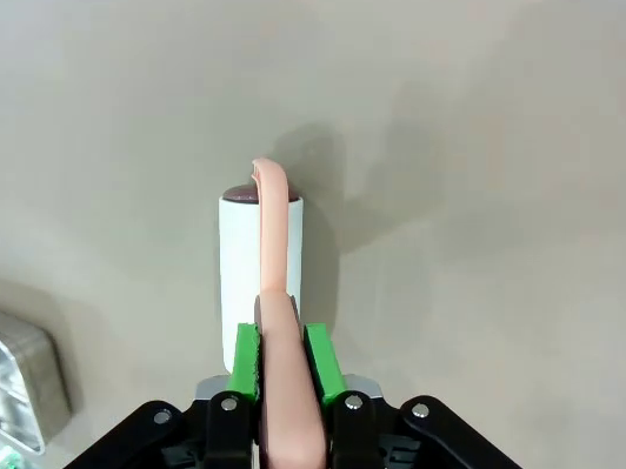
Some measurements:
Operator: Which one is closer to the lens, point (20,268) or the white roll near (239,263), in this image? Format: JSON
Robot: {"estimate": "white roll near (239,263)"}
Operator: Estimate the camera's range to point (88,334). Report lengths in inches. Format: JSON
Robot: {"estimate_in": 12.6}
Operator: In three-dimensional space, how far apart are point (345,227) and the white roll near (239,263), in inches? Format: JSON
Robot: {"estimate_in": 2.7}
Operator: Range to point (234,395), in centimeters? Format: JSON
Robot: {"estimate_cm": 10.3}
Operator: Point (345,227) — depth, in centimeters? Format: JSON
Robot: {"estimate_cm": 24.3}
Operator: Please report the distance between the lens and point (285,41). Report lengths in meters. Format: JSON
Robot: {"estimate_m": 0.225}
